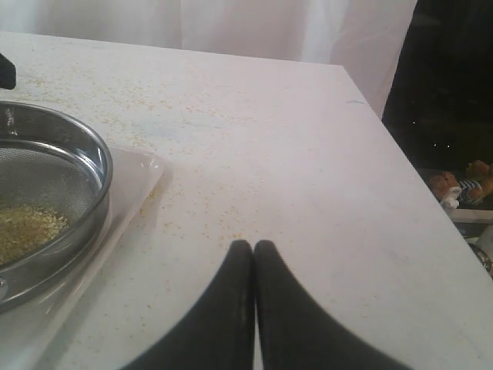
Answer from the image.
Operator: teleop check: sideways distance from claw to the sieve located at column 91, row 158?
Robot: left 14.8 cm
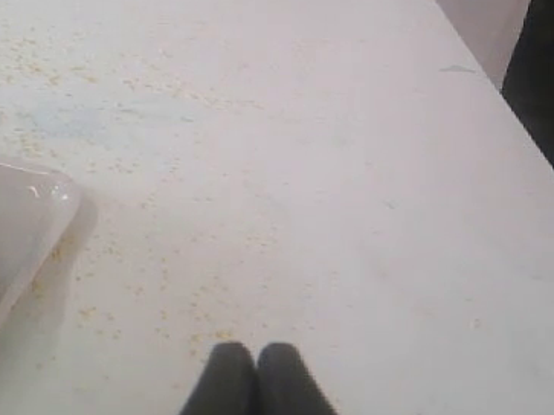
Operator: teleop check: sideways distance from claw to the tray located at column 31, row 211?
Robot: left 10.7 cm
